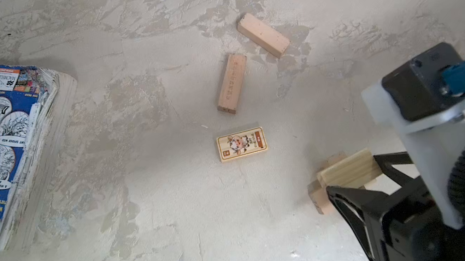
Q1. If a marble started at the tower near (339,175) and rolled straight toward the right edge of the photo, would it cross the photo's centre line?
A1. no

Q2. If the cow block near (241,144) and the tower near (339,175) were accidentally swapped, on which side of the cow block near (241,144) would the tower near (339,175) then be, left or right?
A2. left

